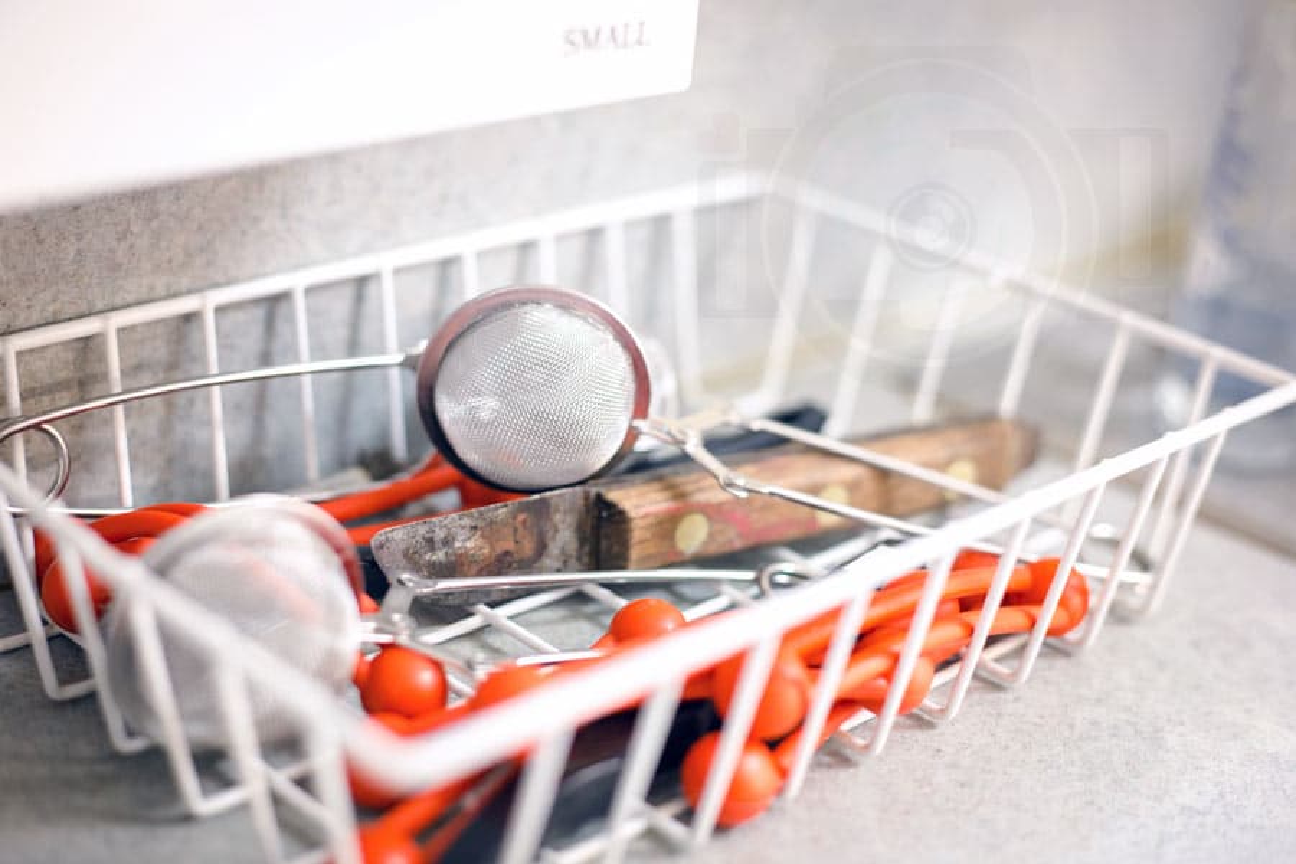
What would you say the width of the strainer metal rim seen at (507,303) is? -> 4.9 cm.
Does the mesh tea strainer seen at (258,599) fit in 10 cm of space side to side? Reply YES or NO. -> YES.
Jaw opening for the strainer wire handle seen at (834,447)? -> 1.6 cm.
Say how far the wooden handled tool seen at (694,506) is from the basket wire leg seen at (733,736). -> 10.5 cm.
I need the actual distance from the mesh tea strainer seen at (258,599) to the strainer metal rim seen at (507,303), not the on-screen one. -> 10.0 cm.
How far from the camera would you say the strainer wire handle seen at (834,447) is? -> 49.9 cm.
